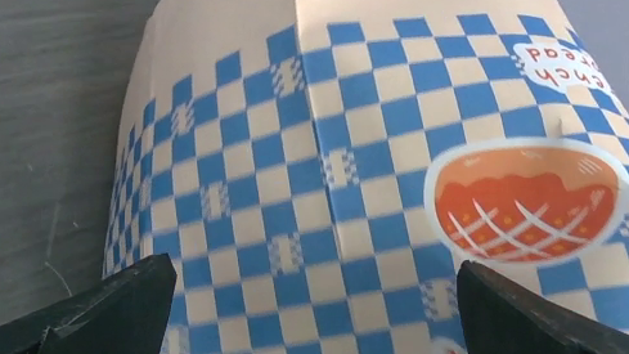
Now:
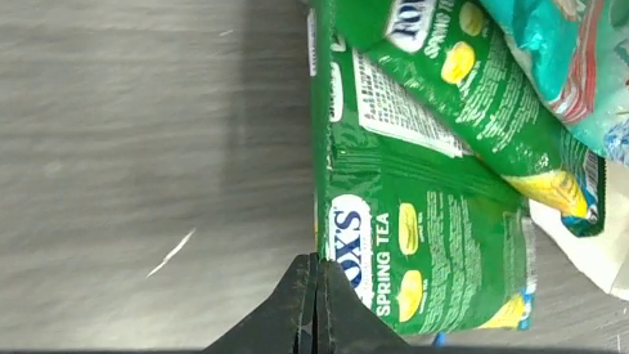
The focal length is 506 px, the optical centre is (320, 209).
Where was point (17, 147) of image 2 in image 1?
out of view
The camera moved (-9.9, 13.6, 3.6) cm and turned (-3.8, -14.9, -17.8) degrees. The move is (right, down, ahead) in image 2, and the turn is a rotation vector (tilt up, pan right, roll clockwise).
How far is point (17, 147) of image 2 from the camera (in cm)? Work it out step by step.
Same point in image 1: out of view, so can't triangulate
Depth by eye ≈ 18.3 cm
